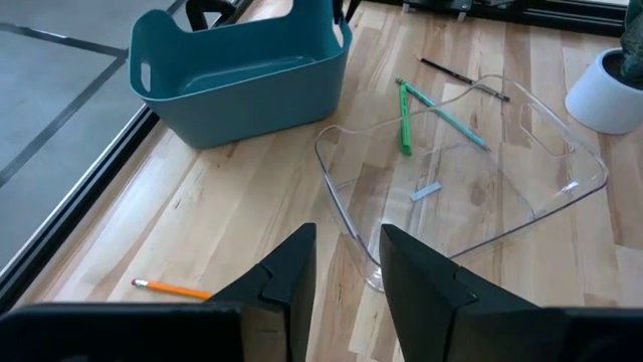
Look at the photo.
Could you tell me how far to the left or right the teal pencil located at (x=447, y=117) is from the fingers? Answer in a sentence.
Taken left-right from the claw, the teal pencil located at (x=447, y=117) is located 17.4 cm to the right.
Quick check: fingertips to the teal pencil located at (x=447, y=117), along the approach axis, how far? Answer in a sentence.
The fingertips would come level with the teal pencil located at (x=447, y=117) after a forward move of 39.5 cm.
